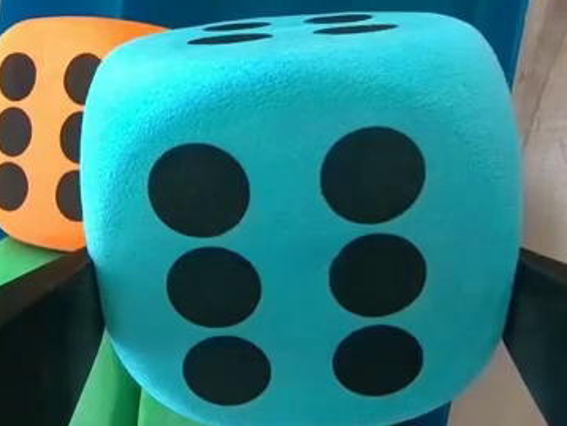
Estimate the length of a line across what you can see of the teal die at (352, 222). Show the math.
True span ≈ 7.6 cm
Edge pixels: (88, 238), (519, 212)
Span in the image = √((519 - 88)² + (238 - 212)²) = 432 px
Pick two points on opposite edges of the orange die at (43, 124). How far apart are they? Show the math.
True span ≈ 7.7 cm
Edge pixels: (5, 231), (82, 18)
Span in the image = √((82 - 5)² + (231 - 18)²) = 226 px
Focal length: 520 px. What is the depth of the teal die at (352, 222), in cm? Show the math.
Distance = focal length · true span / span in the image = 520 · 7.6 / 432 = 9.1 cm
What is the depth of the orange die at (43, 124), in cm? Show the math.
Distance = focal length · true span / span in the image = 520 · 7.7 / 226 = 17.7 cm
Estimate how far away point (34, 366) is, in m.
0.076
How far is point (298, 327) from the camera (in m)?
0.093
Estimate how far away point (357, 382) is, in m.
0.096
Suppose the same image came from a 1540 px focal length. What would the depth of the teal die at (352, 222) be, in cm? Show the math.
Distance = focal length · true span / span in the image = 1540 · 7.6 / 432 = 27.1 cm
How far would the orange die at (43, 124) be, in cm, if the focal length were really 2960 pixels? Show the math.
Distance = focal length · true span / span in the image = 2960 · 7.7 / 226 = 100.8 cm
